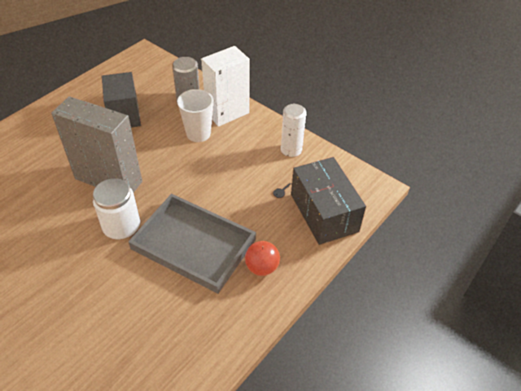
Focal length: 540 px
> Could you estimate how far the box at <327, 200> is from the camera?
115.0 centimetres
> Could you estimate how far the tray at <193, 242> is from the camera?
118.4 centimetres
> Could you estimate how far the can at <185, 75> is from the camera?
139.6 centimetres
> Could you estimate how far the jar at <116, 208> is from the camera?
111.2 centimetres
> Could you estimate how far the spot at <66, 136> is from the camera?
118.3 centimetres
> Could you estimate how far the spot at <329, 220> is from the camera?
112.9 centimetres
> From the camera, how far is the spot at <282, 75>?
308.0 centimetres
